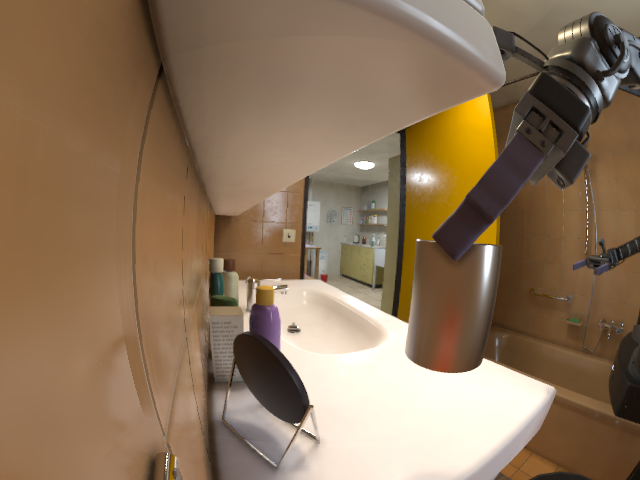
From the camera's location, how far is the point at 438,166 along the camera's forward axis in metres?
1.629

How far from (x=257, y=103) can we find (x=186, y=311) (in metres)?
0.222

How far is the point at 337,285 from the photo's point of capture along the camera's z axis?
217.88 inches

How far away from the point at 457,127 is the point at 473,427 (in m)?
1.680

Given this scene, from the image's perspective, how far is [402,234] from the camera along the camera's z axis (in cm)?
208.9

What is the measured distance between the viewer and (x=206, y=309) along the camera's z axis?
2.055ft

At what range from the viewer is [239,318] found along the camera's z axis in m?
0.413

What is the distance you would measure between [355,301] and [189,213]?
2.869 feet

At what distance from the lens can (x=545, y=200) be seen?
146.4 centimetres

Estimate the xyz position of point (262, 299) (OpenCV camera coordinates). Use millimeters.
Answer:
(-99, 103, 434)

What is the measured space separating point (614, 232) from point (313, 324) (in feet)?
6.638

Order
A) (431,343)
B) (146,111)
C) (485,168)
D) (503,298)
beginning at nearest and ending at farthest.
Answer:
(146,111), (431,343), (485,168), (503,298)

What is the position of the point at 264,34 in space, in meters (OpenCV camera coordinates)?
(-0.018, -0.068, 0.066)

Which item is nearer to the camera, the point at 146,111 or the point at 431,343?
the point at 146,111

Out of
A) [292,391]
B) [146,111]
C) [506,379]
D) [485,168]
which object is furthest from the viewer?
[485,168]

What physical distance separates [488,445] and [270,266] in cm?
150.0

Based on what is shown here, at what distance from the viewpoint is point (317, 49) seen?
7.5 centimetres

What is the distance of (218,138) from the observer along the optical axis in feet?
0.565

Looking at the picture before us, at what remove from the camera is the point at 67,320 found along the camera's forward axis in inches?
1.41

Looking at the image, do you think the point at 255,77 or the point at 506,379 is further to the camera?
the point at 506,379

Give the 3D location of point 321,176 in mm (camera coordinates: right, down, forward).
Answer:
(34, -1453, 5837)

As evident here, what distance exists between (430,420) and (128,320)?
422 mm
